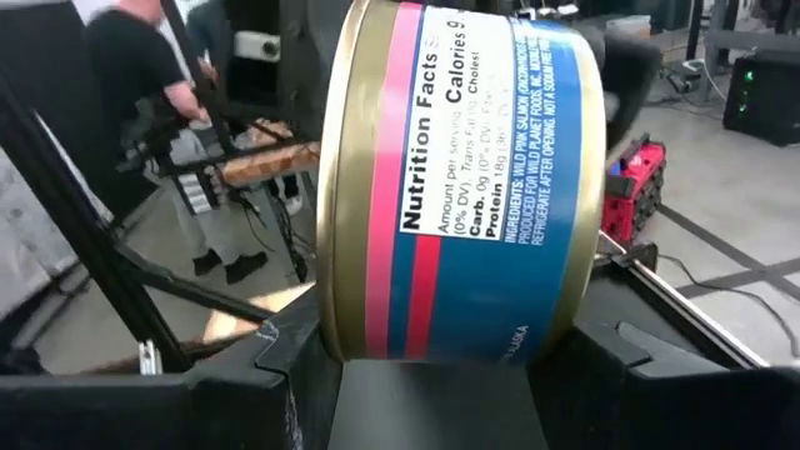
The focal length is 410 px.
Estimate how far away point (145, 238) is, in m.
3.090
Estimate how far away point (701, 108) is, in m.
3.411
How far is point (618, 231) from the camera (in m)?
1.951
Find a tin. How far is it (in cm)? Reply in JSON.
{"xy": [459, 210], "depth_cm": 6.9}
